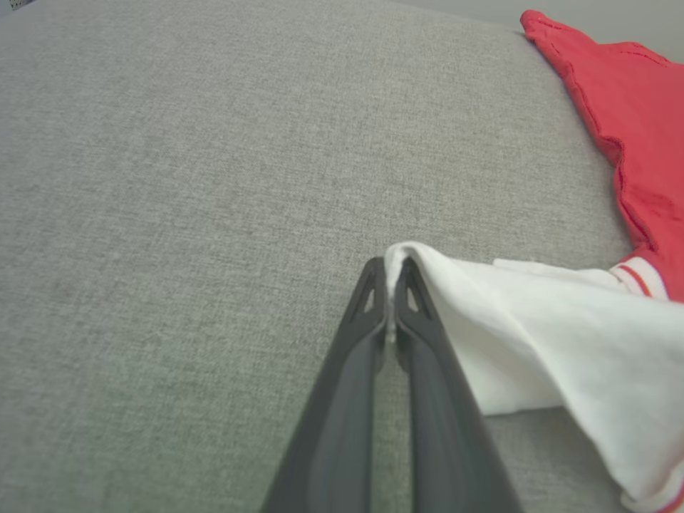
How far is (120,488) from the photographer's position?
0.099 meters

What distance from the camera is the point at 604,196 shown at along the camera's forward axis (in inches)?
6.16

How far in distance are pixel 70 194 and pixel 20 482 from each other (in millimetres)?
101

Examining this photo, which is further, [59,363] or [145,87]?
[145,87]

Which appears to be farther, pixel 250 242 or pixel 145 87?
pixel 145 87

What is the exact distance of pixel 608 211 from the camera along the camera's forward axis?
0.151m

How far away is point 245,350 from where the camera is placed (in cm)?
11.7

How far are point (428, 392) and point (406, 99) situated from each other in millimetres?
171

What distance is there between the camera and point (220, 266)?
13.1 centimetres

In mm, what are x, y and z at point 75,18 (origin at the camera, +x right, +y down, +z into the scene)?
(-184, -164, 241)

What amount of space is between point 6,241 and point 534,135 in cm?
24.2

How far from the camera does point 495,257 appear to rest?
0.136 meters

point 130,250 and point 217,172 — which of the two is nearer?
point 130,250

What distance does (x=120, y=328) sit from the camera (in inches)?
4.69

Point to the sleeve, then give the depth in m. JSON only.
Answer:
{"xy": [584, 335], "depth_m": 0.089}

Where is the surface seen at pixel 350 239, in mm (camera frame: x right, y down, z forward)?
(4, -7, 138)

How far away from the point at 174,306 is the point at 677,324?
0.153m

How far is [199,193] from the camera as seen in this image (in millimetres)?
148
